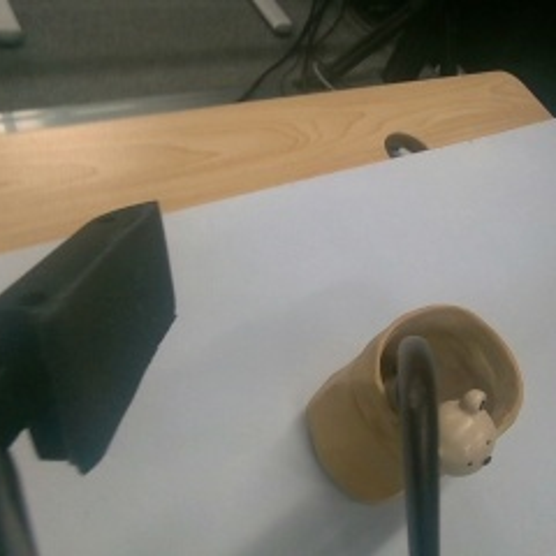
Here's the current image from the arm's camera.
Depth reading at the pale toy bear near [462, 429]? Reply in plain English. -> Approximately 18.0cm.
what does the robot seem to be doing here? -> it seems to be reaching to grasp the tan cup by its rim.
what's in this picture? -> a tan cup with a small pale bear figure at its rim sits on a white surface over a wooden table, with dark gripper parts in the foreground.
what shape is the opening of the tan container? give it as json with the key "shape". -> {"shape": "round"}
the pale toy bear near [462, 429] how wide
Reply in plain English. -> 2.1cm or so.
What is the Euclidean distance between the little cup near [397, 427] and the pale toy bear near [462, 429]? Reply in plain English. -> It's about 3.0cm.
